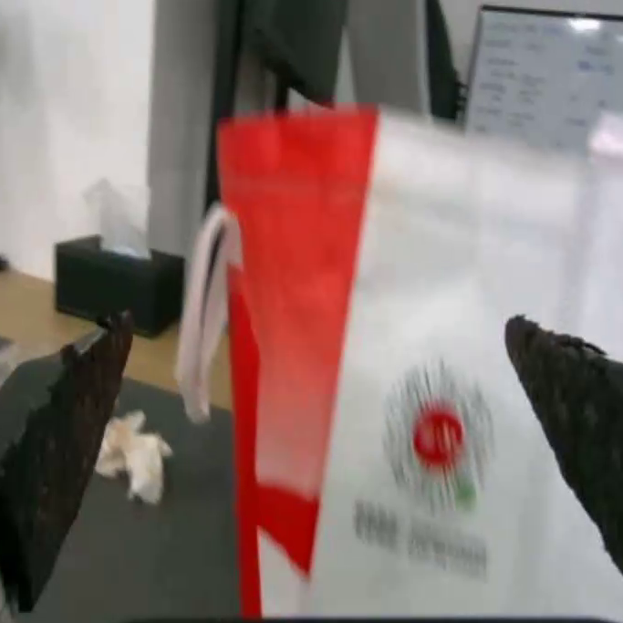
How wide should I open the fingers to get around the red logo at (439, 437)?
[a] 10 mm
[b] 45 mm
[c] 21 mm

[c] 21 mm

